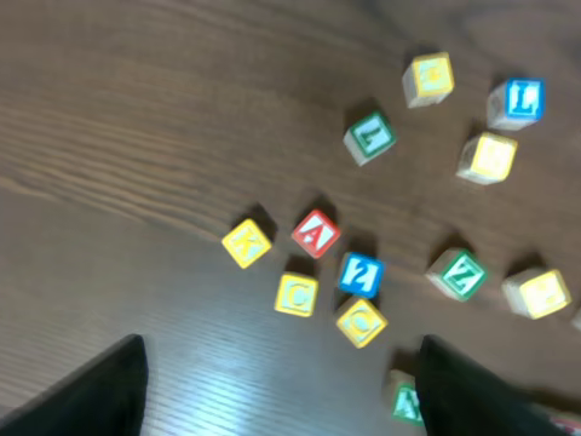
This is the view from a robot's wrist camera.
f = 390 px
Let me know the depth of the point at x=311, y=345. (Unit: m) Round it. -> 0.35 m
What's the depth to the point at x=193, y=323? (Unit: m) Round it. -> 0.35 m
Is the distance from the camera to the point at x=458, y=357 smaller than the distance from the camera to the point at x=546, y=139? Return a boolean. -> True
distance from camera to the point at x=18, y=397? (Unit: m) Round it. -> 0.34 m
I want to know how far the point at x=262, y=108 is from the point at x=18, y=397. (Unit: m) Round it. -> 0.34 m
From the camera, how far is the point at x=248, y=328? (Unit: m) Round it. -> 0.35 m
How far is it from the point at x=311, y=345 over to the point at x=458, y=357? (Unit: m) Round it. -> 0.28 m
